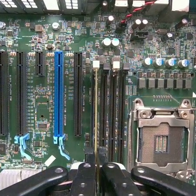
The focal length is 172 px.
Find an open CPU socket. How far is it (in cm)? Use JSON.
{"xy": [161, 137], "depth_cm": 19.4}
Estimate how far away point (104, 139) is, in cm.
19.2
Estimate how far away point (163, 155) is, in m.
0.194
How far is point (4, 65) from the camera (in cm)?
18.0
